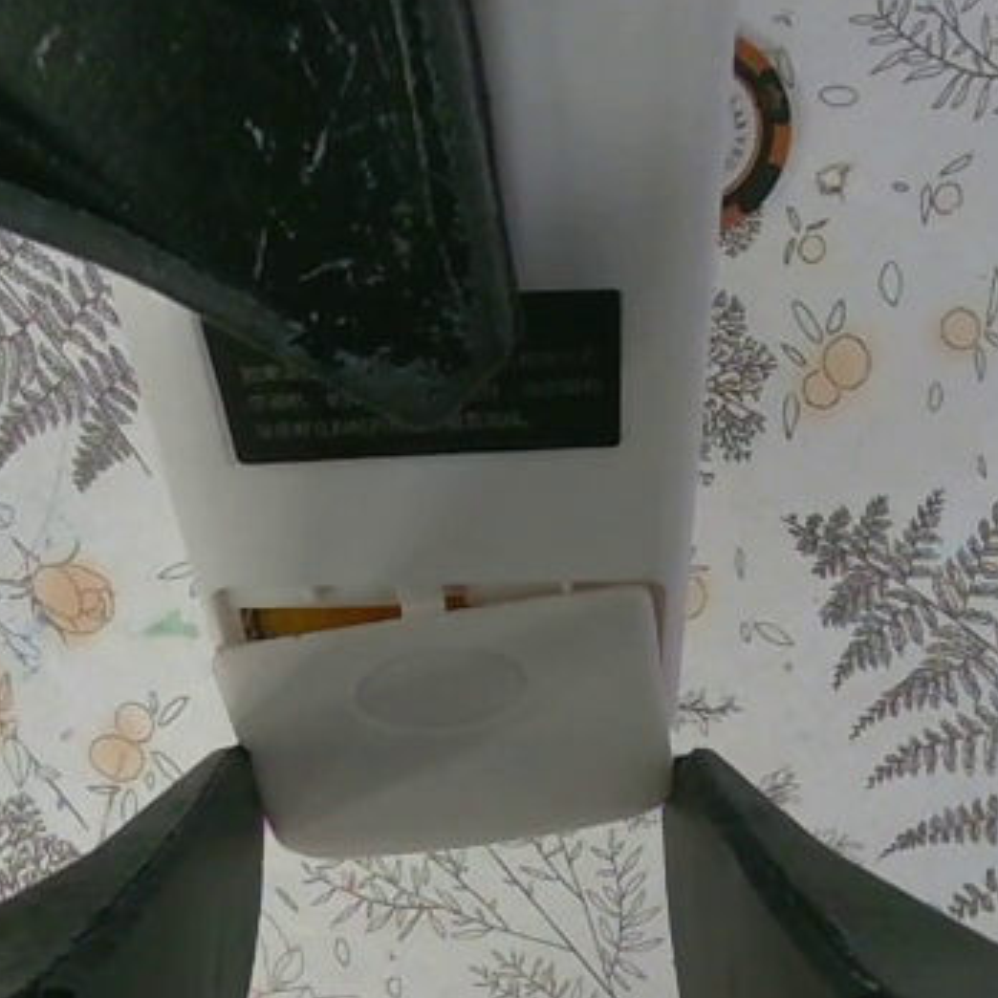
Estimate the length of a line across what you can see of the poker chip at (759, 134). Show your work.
Physical size ~ 3.0 cm
Edges: (753, 213), (767, 56)
Size in pixels = sqrt((767 - 753)**2 + (213 - 56)**2) = 158 px
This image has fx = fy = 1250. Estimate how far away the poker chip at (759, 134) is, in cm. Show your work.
Depth = focal length * physical size / size in pixels = 1250 * 3.0 / 158 = 23.7 cm
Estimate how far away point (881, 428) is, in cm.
26.3
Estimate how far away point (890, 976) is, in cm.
8.0
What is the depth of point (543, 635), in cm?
13.3
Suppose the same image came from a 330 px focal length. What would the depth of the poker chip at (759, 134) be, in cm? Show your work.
Depth = focal length * physical size / size in pixels = 330 * 3.0 / 158 = 6.3 cm
